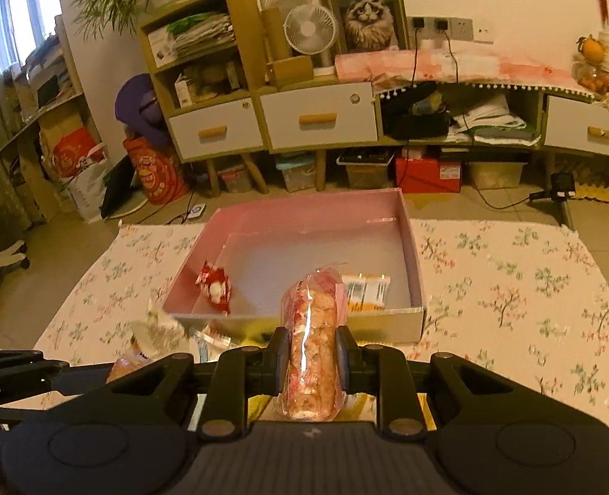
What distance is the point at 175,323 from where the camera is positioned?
0.25 meters

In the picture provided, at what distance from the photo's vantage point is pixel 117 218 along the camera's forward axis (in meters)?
1.43

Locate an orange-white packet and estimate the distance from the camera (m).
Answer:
(365, 291), 0.302 m

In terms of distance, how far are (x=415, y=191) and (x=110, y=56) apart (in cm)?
163.2

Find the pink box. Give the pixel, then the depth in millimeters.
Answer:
[410,244], 312 millimeters

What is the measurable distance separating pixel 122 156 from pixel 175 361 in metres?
1.86

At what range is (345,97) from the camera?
0.90 meters

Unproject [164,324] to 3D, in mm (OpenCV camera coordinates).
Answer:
(-117, 63, 242)

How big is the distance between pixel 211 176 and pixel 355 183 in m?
0.58

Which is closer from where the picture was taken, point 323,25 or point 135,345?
point 135,345

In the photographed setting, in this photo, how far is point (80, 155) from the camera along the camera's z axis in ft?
4.23

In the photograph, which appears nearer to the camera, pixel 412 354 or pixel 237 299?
pixel 412 354

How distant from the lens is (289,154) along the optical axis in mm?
1150

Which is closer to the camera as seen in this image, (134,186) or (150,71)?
(150,71)

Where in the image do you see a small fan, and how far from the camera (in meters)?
(310, 26), 0.877 meters

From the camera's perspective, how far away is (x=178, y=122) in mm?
1088

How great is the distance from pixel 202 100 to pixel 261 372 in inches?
46.80

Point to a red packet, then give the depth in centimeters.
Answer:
(216, 284), 33.0 centimeters

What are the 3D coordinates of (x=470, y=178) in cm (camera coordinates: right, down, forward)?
(58.3, -25.0, 99.9)

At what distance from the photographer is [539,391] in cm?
19.2

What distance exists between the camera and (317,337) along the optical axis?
13.0cm

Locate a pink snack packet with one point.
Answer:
(312, 355)
